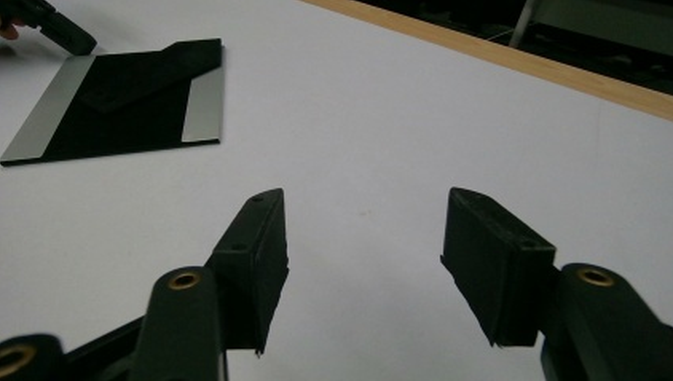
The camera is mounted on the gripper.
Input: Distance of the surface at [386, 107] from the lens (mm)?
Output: About 313 mm.
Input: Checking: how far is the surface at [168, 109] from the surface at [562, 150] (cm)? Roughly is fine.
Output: About 34 cm.
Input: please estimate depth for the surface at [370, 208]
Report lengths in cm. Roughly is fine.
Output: About 24 cm.
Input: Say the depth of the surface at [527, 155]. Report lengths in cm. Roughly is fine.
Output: About 28 cm.
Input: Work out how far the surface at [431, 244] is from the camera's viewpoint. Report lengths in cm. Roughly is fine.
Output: About 22 cm.
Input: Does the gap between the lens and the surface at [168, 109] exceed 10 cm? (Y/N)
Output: Y.
